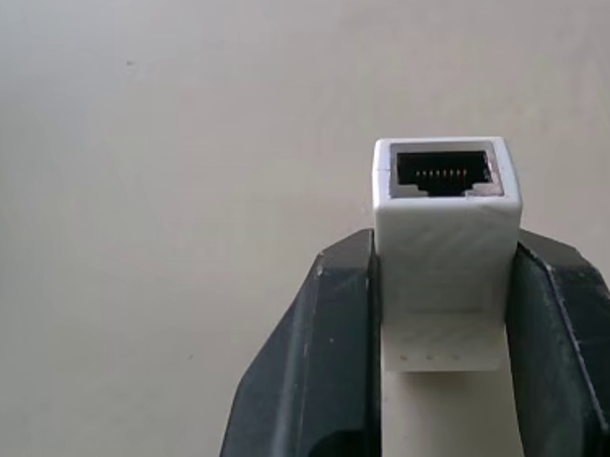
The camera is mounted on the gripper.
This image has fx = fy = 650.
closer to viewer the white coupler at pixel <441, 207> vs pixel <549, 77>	the white coupler at pixel <441, 207>
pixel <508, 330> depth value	9.2 cm
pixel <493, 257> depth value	8.7 cm
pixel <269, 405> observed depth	6.5 cm
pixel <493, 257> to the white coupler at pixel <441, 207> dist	1.2 cm
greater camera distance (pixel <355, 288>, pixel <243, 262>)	pixel <243, 262>
